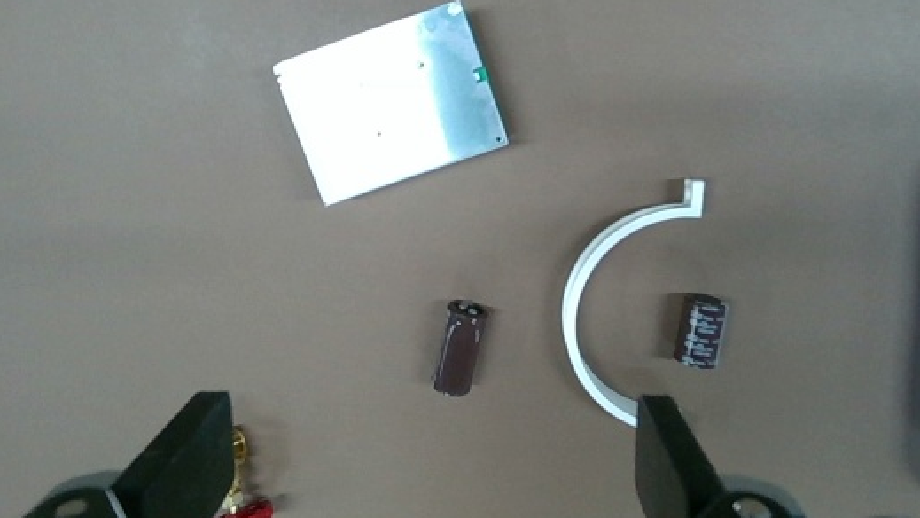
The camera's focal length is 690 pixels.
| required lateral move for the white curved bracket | Right |
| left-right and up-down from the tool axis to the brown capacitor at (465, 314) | 0.1 centimeters right and 6.6 centimeters down |
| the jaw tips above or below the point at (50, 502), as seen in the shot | Above |
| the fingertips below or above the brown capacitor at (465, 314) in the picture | Below |
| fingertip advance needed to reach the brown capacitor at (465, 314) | 31.7 centimeters |
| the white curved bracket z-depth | 49.2 centimeters |
